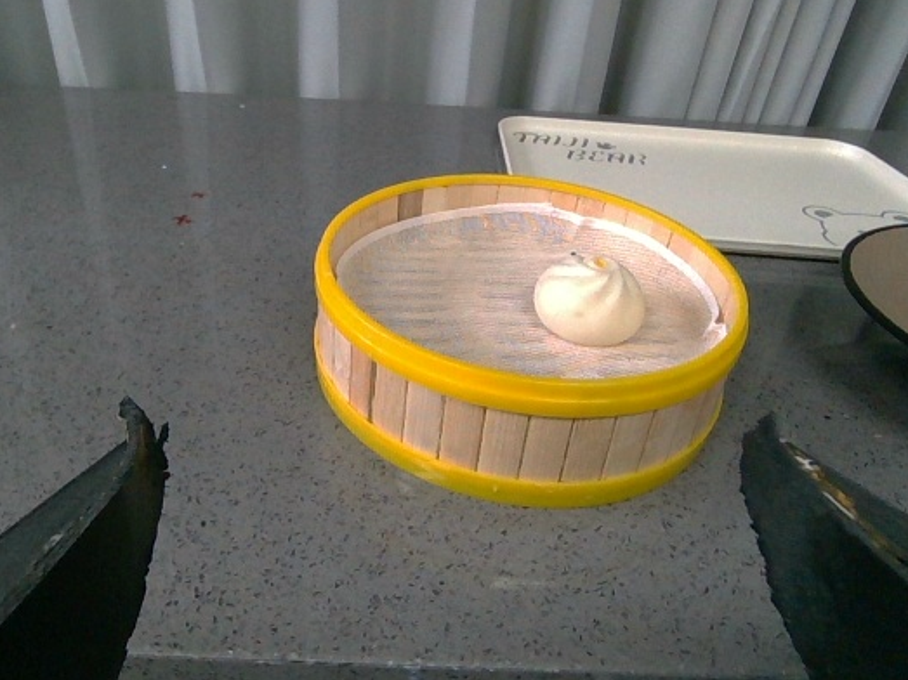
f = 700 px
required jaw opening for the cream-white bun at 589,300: 6 cm.
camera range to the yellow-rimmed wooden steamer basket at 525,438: 28 cm.
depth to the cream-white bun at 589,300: 35 cm.
